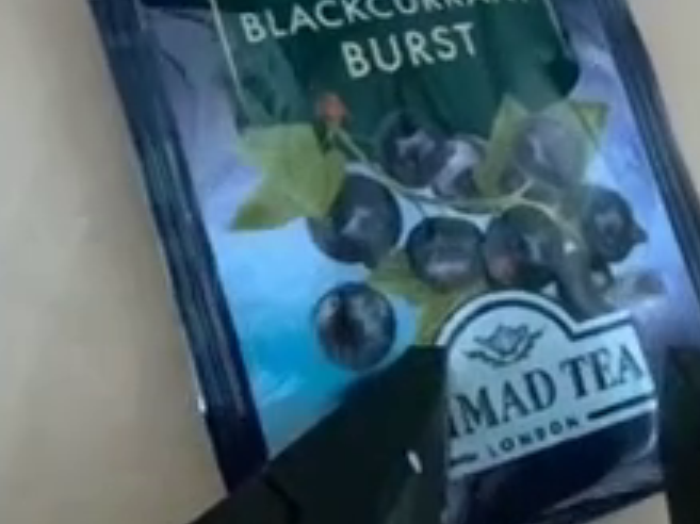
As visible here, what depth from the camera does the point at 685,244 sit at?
10.4 cm

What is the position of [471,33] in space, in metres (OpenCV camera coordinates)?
(0.012, -0.023, 0.104)

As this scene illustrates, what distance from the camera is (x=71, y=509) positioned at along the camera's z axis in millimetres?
94

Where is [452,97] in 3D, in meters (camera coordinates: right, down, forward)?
(0.010, -0.016, 0.102)

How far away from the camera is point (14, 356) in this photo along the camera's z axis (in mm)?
95

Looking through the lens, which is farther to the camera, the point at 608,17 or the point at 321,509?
the point at 608,17

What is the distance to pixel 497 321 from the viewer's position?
9.9cm

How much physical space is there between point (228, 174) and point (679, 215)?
4.6cm

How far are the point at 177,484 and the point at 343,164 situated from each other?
33mm

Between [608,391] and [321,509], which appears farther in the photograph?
[608,391]

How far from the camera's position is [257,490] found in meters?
0.07

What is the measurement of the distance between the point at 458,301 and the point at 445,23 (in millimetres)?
28

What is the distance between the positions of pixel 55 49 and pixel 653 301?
63 mm

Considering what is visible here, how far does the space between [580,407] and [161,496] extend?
40 mm

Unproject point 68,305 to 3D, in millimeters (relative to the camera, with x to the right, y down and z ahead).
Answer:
(-25, 4, 96)

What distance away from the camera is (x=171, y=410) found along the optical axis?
96 mm

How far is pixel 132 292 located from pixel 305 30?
0.03 m

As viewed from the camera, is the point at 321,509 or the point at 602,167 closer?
the point at 321,509

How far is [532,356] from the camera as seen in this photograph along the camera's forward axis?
99 millimetres

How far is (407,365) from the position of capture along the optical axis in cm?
9.7

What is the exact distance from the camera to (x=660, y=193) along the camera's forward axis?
0.10 metres
